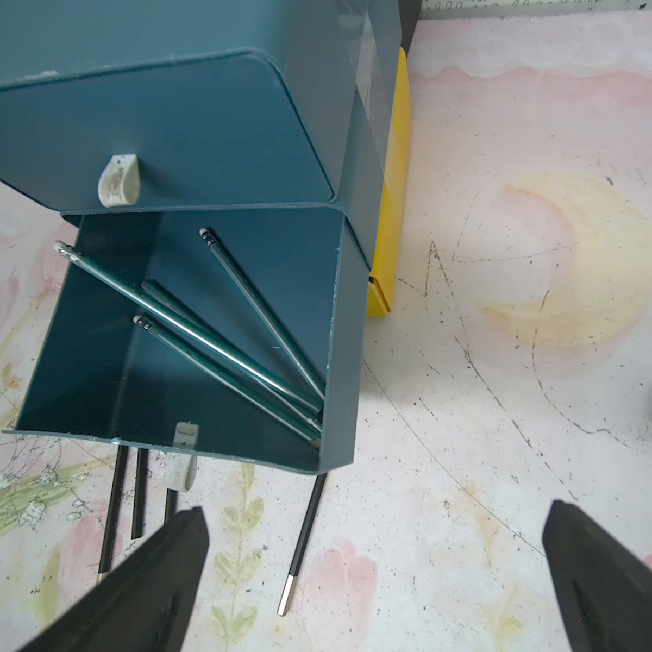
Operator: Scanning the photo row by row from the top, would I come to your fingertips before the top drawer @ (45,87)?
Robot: No.
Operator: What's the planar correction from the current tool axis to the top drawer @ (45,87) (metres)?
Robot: It's 0.122m left and 0.099m up.
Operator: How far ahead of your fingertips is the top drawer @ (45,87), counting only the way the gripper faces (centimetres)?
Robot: 9.2cm forward.
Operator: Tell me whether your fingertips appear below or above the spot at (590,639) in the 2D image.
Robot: The fingertips appear above the spot at (590,639) in the 2D image.
